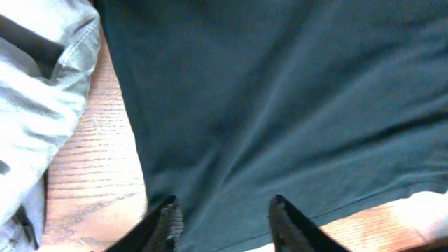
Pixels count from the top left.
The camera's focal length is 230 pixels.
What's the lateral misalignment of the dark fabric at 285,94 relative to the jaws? right: 2.4 inches
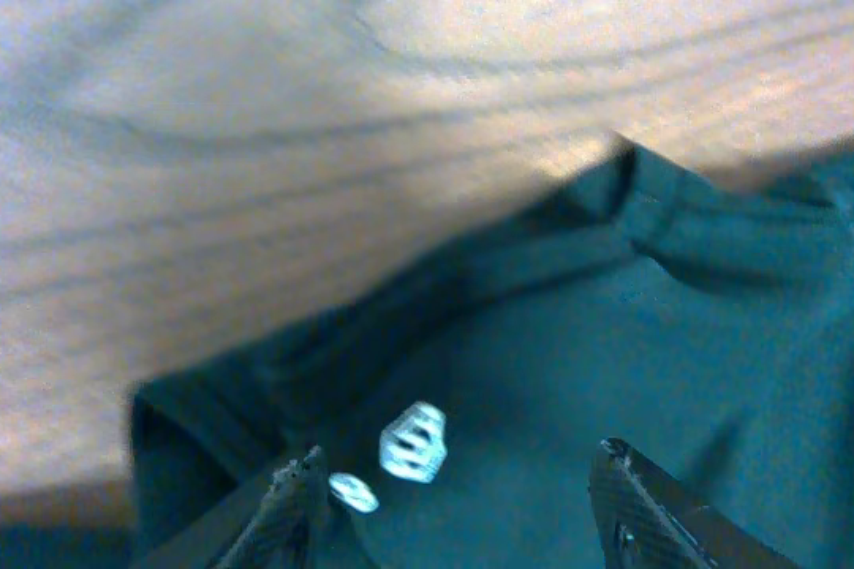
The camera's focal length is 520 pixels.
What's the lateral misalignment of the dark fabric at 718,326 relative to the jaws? right: 3.0 inches
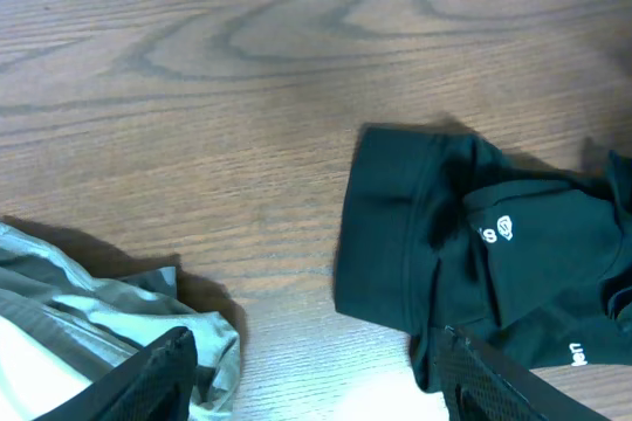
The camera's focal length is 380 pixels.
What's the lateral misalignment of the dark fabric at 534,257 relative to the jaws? right: 6.4 inches
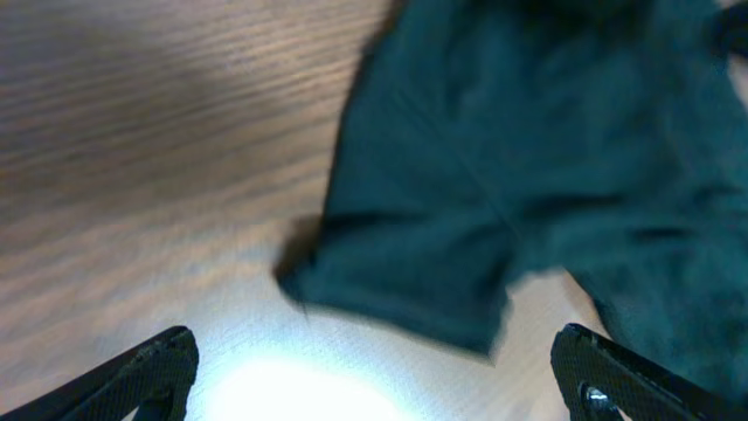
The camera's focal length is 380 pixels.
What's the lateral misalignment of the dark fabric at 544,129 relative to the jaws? right: 5.3 inches
